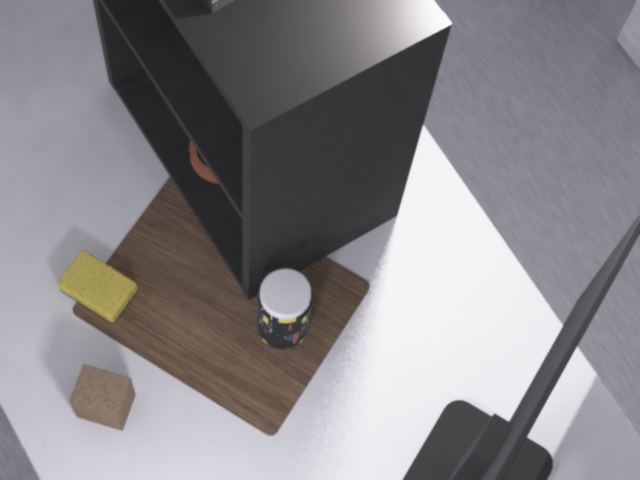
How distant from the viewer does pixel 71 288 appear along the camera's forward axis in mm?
1794

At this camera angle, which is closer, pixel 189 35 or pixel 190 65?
pixel 189 35

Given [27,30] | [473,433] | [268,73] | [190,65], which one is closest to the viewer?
[268,73]

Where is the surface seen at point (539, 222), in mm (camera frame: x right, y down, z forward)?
(499, -40, 2910)

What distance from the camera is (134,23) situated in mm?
1682

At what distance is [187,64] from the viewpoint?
1663 millimetres

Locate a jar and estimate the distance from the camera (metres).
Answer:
(284, 308), 1.684 metres

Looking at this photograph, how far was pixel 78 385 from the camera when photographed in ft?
5.543

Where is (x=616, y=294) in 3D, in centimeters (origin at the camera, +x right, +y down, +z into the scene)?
(66.1, 12.2, 285.3)

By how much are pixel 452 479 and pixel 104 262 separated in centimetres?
59.4

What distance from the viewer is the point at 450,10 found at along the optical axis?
311.0 cm

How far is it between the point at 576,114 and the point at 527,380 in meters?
1.339

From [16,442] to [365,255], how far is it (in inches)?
44.00

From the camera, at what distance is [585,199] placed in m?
2.938

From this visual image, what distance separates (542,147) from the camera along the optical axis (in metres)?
2.983

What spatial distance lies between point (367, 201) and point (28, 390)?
537 mm

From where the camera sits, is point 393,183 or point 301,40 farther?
point 393,183

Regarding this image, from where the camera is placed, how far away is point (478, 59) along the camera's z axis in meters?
3.063
